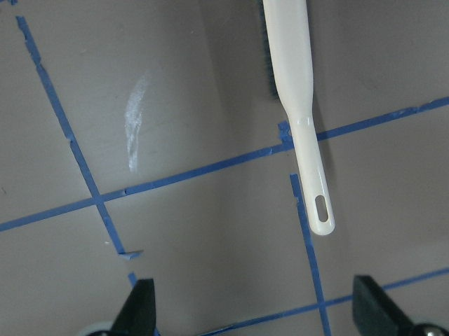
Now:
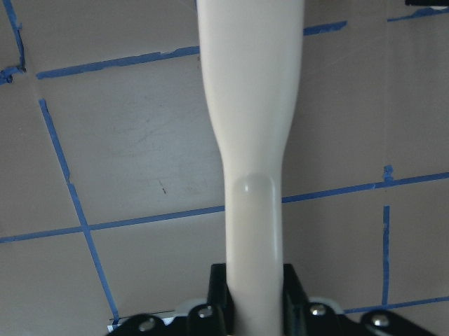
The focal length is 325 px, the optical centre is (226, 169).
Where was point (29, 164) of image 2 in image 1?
out of view
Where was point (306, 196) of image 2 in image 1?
[188, 174]
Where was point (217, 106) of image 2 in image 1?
moved
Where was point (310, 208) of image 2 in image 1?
[197, 189]
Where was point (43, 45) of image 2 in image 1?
out of view
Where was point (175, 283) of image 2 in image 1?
[54, 305]
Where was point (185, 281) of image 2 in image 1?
[66, 302]
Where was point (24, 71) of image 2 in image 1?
out of view
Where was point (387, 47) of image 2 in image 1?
out of view
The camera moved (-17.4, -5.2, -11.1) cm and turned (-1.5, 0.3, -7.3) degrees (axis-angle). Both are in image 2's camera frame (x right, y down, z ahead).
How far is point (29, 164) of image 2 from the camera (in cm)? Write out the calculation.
Match in image 1: out of view, so can't triangulate
Estimated depth ≈ 48.3 cm
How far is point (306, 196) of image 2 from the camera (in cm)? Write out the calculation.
Match in image 1: (188, 174)
Lens distortion: small
Without the rotation = (188, 174) rotated by (1.5, -0.3, 7.3) degrees = (186, 161)
Disparity in x = 186 − 306 = -120 px
Pixels from centre = 186 − 226 = -40 px
Depth = (focal length × move right − pixels from centre × move ahead) / disparity = (325 × (-17.4) − (-40) × (-11.1)) / (-120) = (-5655 − 444) / (-120) = -6099 / (-120) = 50.8 cm
